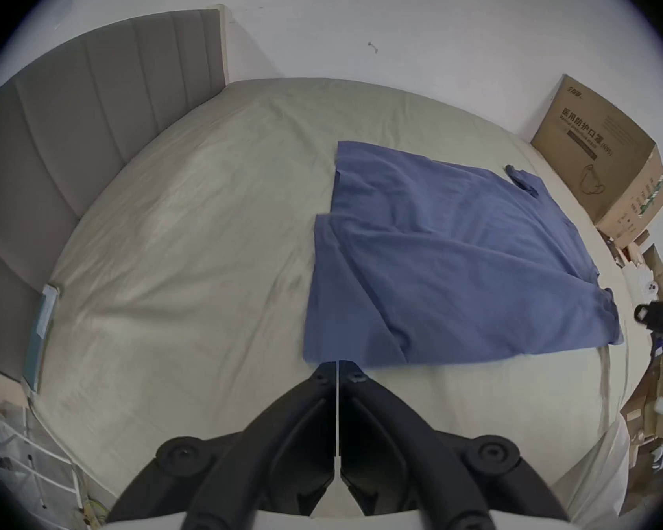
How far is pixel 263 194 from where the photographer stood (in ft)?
0.88

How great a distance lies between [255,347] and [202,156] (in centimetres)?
33.9

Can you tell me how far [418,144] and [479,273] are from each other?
310mm

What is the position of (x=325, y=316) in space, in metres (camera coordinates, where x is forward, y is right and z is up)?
(0.188, -0.005, -0.044)

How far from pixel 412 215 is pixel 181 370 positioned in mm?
297

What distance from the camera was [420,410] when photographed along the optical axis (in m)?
0.15

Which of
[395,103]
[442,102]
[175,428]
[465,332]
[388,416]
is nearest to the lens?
[388,416]

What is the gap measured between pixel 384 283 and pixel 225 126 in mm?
458

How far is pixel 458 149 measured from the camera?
1.381 ft

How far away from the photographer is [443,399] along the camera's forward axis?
15.7cm

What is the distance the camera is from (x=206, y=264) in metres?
0.21

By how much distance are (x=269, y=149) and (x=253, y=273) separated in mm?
237

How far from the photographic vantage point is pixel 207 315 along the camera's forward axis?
179mm

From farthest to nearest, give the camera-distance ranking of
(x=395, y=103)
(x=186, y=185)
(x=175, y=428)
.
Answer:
(x=395, y=103) → (x=186, y=185) → (x=175, y=428)

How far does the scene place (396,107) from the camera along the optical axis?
52.9 cm

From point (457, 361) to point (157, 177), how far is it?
48.7 cm

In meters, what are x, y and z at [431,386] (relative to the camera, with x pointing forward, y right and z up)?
(0.164, 0.087, -0.106)

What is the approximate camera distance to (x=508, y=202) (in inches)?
12.39

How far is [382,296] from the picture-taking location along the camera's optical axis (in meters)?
0.20

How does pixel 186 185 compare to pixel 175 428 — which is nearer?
pixel 175 428

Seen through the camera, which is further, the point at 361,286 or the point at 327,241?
the point at 327,241

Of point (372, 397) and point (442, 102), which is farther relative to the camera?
point (442, 102)

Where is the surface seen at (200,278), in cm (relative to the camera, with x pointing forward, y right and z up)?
(19.8, -13.0, -1.2)
